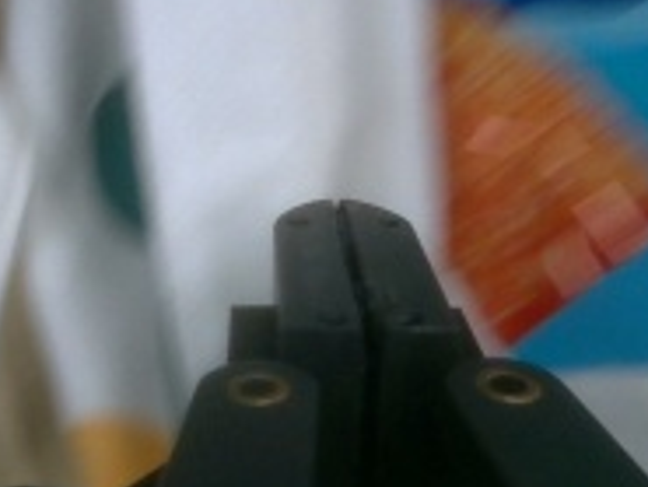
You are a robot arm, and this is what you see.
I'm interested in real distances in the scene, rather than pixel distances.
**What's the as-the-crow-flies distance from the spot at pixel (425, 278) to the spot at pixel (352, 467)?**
22 millimetres

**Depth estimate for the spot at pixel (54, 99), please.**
157 millimetres

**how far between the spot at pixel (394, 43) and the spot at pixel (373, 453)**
88 millimetres

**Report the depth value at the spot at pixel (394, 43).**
143 millimetres

